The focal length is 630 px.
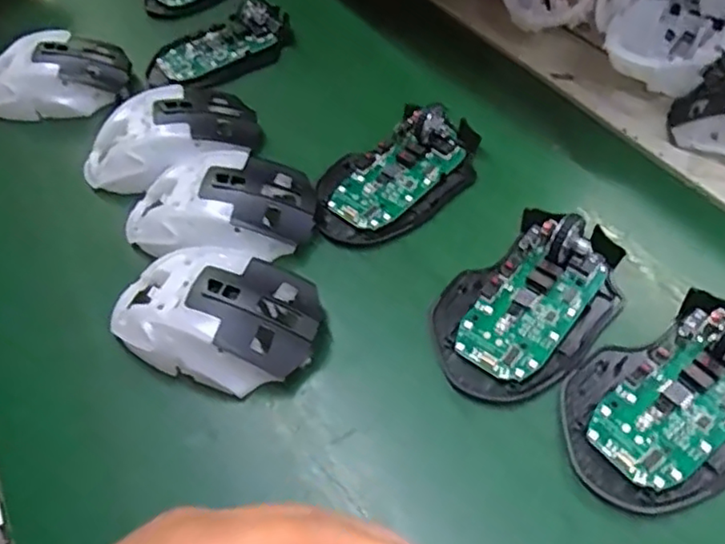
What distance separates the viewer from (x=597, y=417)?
0.900 ft

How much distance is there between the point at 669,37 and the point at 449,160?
18.8 centimetres

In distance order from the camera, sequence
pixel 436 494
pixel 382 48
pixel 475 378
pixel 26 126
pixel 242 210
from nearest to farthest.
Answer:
pixel 436 494, pixel 475 378, pixel 242 210, pixel 26 126, pixel 382 48

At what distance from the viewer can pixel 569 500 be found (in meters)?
0.260

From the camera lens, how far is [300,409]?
30.4cm

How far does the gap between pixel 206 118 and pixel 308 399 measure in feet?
0.640

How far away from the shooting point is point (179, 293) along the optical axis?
315 millimetres

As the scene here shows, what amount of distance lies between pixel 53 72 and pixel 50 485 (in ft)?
0.939

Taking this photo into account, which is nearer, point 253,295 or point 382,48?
point 253,295

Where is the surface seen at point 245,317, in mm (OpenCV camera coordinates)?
(-56, 22, 304)

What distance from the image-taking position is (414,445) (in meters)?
0.283

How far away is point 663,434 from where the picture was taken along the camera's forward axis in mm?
266

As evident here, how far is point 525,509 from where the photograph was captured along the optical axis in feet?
0.855

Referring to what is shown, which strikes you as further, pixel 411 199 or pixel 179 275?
pixel 411 199

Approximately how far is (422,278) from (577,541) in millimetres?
145

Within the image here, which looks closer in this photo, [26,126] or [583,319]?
[583,319]

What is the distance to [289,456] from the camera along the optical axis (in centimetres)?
29.3

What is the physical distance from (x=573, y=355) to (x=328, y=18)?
363 mm

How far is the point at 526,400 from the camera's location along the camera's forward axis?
28.9 centimetres

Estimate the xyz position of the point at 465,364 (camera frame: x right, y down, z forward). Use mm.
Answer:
(49, 44, 300)

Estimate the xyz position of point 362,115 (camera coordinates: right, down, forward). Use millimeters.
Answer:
(0, -142, 571)

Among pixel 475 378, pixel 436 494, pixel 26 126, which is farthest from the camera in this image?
pixel 26 126

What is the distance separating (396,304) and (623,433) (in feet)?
0.403
